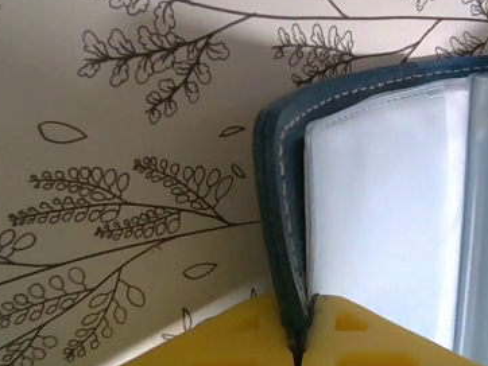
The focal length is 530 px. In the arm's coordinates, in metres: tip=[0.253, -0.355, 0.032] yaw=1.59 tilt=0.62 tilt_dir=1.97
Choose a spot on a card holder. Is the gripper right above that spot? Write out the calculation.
Card holder: at (279, 199)
Spot straight below the gripper: (252, 286)
Error right in the image ~ -0.005 m, ignoring height (the point only appears right of the landing spot because of the viewpoint)
Error up in the image ~ 0.027 m
Image right, in the arm's axes = (cos(yaw), sin(yaw)) = (cos(1.59), sin(1.59)) = (-0.019, 1.000)
Image up, in the arm's axes = (-sin(yaw), cos(yaw)) = (-1.000, -0.019)
Move = error right * image right + error up * image up = -0.005 * (-0.019, 1.000) + 0.027 * (-1.000, -0.019) = (-0.027, -0.006) m
Target = tip + move = (0.253, -0.355) + (-0.027, -0.006) = (0.226, -0.361) m
Distance to move = sqrt((-0.027)**2 + (-0.006)**2) = 0.028 m
Lined up (within 0.02 m)? 0.028 >= 0.02, so no
